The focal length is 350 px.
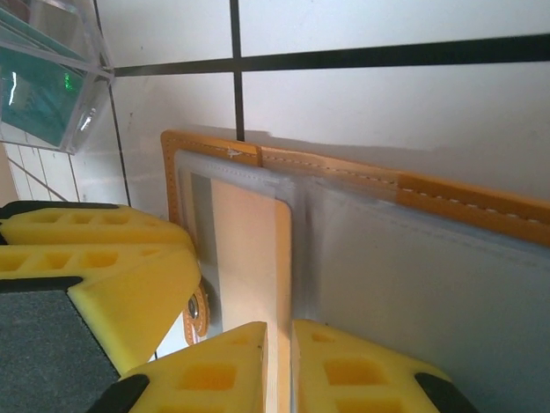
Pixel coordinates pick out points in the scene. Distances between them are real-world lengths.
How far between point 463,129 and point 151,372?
7.4 centimetres

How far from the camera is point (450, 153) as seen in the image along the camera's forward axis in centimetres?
6.7

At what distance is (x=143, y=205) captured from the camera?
0.178m

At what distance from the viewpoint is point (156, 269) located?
10.4 centimetres

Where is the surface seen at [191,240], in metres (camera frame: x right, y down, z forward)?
(-0.032, 0.013, 0.134)

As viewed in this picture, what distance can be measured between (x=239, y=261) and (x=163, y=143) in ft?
0.193

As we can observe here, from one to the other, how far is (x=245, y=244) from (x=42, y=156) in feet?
0.971

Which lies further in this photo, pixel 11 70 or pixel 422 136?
pixel 11 70

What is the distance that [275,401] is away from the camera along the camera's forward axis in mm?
114

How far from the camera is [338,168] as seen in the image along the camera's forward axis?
0.082m

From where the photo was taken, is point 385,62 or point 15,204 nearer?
point 385,62

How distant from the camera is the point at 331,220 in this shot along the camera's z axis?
8.1cm

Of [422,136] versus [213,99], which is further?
[213,99]

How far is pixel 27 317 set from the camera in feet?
0.276

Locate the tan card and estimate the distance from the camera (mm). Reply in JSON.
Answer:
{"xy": [250, 249], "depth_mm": 107}

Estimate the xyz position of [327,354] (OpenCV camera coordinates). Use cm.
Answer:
(1.1, 3.0, 7.1)

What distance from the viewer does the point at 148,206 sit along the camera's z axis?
17.4 cm

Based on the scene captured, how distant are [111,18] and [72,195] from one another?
0.171 metres
